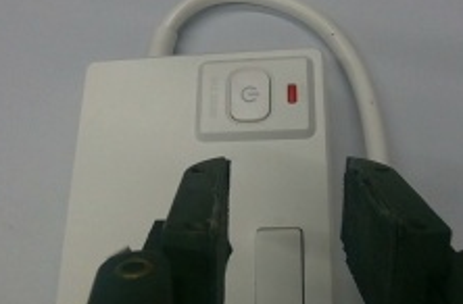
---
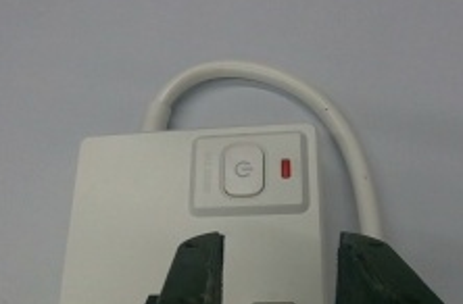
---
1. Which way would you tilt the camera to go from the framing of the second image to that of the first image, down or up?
Down.
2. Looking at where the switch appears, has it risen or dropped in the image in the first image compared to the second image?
Risen.
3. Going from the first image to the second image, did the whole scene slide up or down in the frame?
Down.
